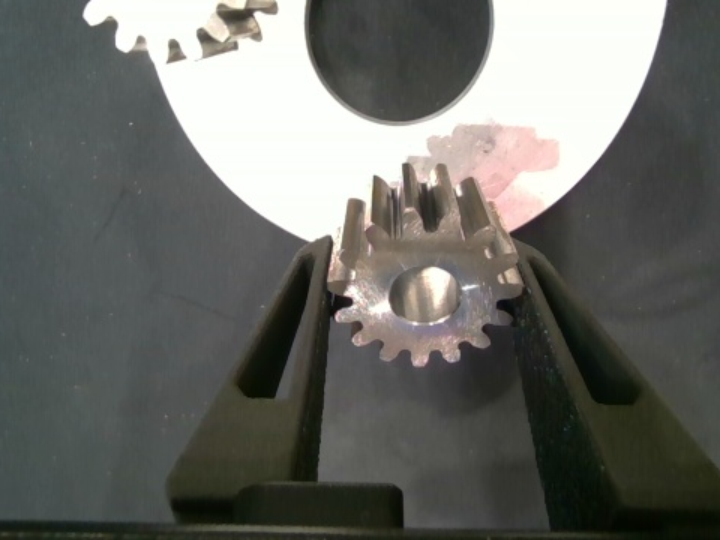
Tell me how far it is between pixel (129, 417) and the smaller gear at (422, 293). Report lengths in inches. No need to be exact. 7 in.
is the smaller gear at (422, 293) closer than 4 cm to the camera No.
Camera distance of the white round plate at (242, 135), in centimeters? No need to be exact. 15 cm.
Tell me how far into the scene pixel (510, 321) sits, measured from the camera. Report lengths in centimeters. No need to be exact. 11 cm.
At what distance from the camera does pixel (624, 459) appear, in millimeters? 67 mm.
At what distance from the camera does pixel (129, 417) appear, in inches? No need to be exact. 8 in.
